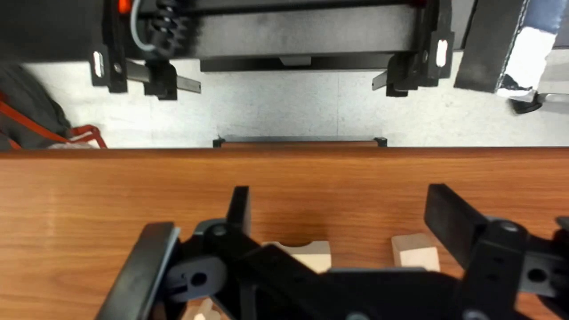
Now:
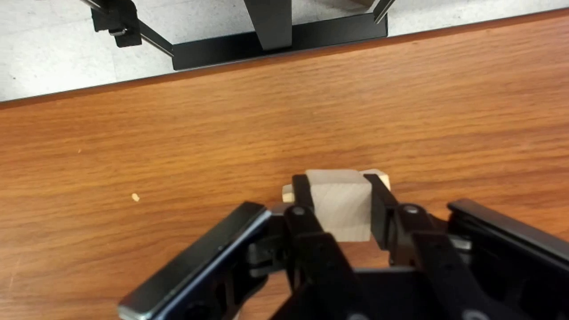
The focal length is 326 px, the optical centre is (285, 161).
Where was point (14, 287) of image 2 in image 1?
[69, 277]
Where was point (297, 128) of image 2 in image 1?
[278, 204]
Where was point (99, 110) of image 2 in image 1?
[143, 170]
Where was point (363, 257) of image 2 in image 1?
hidden
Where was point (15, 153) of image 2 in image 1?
[82, 189]
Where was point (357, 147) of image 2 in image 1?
[318, 224]
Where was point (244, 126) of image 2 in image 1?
hidden
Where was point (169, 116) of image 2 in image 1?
[191, 182]
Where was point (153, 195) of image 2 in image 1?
hidden
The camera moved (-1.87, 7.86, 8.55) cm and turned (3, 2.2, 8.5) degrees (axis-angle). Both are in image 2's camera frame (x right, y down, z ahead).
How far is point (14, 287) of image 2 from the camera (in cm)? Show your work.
In image 1: (69, 277)
Lens distortion: small
Without the rotation = (69, 277) rotated by (-3, -2.2, -8.5) degrees = (67, 333)
Shift in x = 67 - 14 = 53 px
Pixels from centre = 67 - 285 = -218 px
Depth = (focal length * move right - pixels from centre * move ahead) / shift = (326 * (-1.87) - (-218) * 8.55) / 53 = (-609.62 - (-1863.9)) / 53 = 1254.28 / 53 = 23.7 cm
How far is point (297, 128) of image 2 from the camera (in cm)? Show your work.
In image 1: (278, 204)
Lens distortion: small
Without the rotation = (278, 204) rotated by (-3, -2.2, -8.5) degrees = (273, 223)
Shift in y = 223 - 128 = 95 px
Pixels from centre = 223 - 161 = 62 px
Depth = (focal length * move down - pixels from centre * move ahead) / shift = (326 * 7.86 - 62 * 8.55) / 95 = (2562.36 - 530.1) / 95 = 2032.26 / 95 = 21.4 cm
